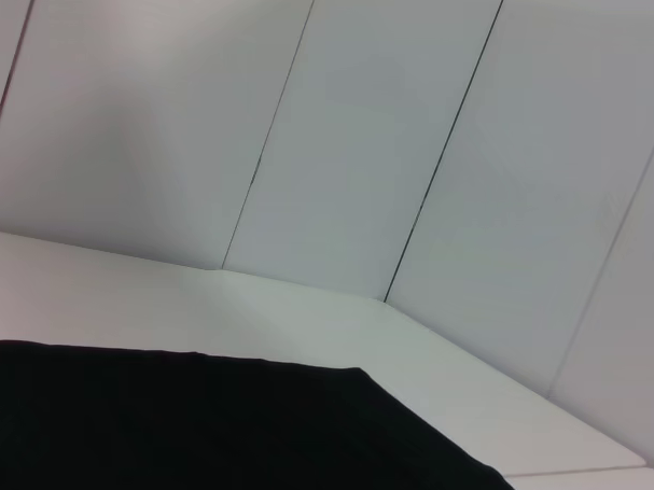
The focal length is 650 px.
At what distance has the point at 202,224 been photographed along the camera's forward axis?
1.05 metres

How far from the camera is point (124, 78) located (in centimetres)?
90.9

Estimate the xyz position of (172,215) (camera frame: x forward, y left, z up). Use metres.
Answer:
(1.017, 0.239, 0.045)

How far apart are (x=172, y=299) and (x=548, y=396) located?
614mm

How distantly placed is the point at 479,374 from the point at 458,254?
0.27m

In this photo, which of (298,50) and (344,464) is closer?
(344,464)

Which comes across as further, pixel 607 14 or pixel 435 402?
pixel 607 14

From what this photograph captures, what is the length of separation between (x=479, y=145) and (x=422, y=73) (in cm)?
17.4

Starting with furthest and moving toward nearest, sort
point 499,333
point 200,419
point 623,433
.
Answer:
point 499,333
point 623,433
point 200,419

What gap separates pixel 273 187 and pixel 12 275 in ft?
1.55

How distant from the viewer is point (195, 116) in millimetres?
985

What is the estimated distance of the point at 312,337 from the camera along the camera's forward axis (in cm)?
90.6

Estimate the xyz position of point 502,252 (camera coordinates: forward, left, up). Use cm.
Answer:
(116.6, -31.0, -1.3)

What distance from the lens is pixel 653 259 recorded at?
3.186ft

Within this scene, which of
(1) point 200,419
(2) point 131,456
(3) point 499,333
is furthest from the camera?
(3) point 499,333

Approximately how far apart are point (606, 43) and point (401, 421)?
744mm

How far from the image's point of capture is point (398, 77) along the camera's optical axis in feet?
3.86

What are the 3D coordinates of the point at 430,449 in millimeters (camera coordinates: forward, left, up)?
(661, -103, -205)

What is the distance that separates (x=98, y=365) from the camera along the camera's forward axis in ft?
1.90

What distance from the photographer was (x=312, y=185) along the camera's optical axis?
1.15 metres

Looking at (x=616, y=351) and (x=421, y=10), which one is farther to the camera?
(x=421, y=10)

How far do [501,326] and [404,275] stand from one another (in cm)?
24.9

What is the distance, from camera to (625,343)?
3.219ft
